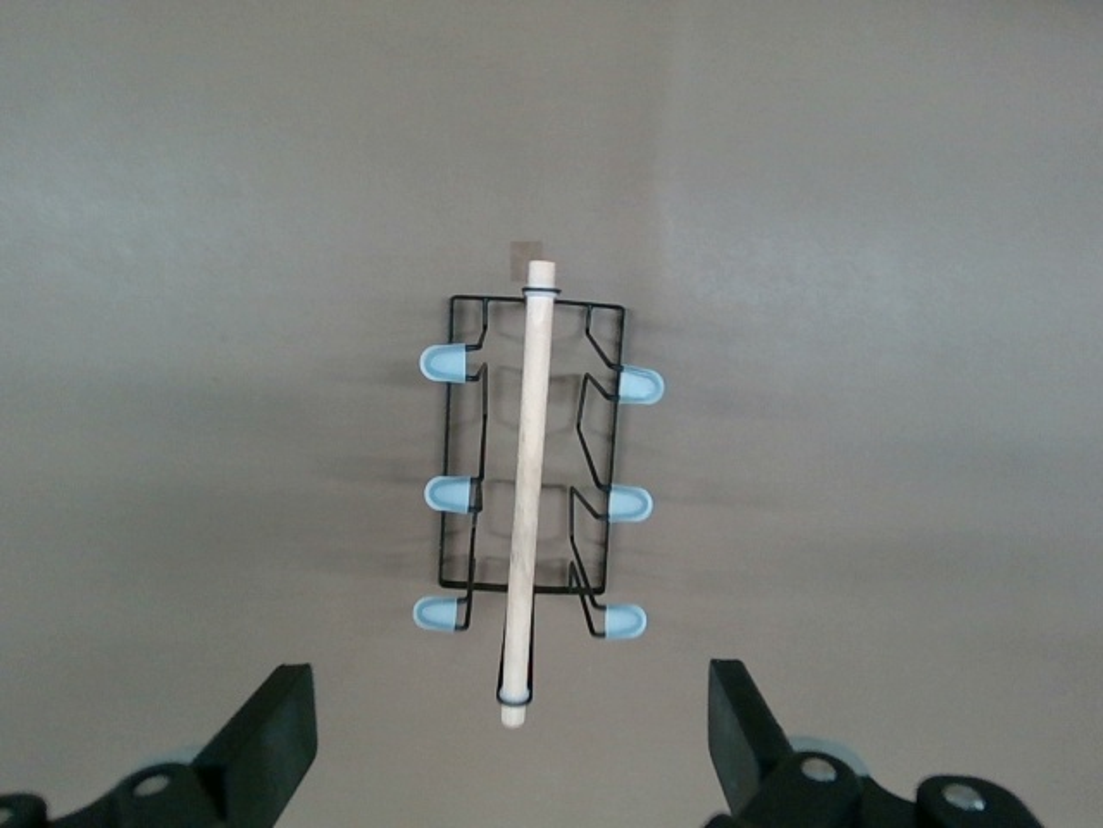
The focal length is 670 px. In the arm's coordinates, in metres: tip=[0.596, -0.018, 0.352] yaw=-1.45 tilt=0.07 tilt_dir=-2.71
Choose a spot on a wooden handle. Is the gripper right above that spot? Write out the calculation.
Wooden handle: pixel (526, 501)
Where the gripper would land: (529, 492)
Offset right in the image ≈ -0.001 m
Offset up in the image ≈ -0.005 m
Image right, in the arm's axes = (cos(yaw), sin(yaw)) = (cos(-1.45), sin(-1.45)) = (0.121, -0.993)
Image up, in the arm's axes = (-sin(yaw), cos(yaw)) = (0.993, 0.121)
Move = offset right × image right + offset up × image up = -0.001 × (0.121, -0.993) + (-0.005) × (0.993, 0.121) = (-0.005, 0.000) m
New position = tip + move = (0.596, -0.018) + (-0.005, 0.000) = (0.591, -0.018) m
Length of the move = √((-0.005)² + 0.000²) = 0.005 m
Lined up (within 0.02 m)? 0.005 < 0.02, so yes
